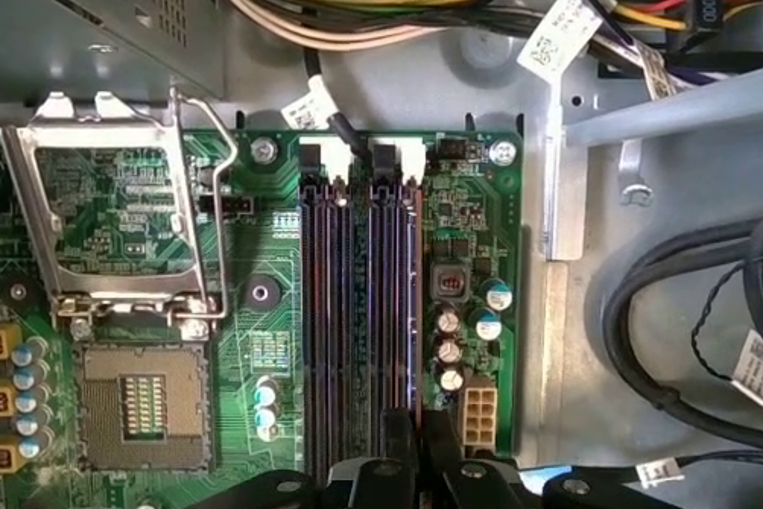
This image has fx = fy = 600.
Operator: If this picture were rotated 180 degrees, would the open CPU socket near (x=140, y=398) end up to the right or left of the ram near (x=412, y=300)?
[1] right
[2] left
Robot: [1]
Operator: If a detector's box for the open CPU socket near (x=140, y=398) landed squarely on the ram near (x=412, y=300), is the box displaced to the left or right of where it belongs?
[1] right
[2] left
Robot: [1]
